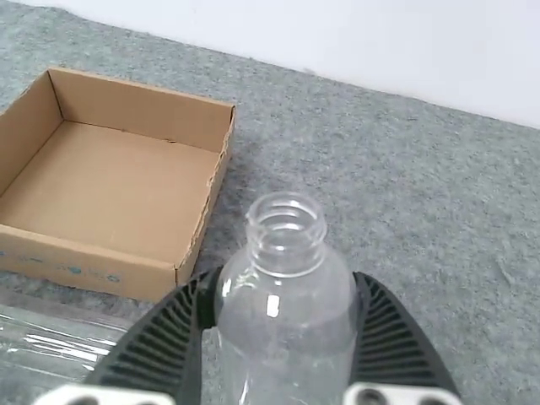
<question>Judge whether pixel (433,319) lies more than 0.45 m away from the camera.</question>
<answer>no</answer>
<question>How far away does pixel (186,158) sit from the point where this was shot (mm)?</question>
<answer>392 mm</answer>
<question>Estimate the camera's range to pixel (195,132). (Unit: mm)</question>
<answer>390 mm</answer>
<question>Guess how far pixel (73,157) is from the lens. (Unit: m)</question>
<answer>0.373 m</answer>
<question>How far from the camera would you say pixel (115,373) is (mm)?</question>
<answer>81 mm</answer>
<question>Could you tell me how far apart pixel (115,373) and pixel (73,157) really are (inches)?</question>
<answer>13.6 in</answer>
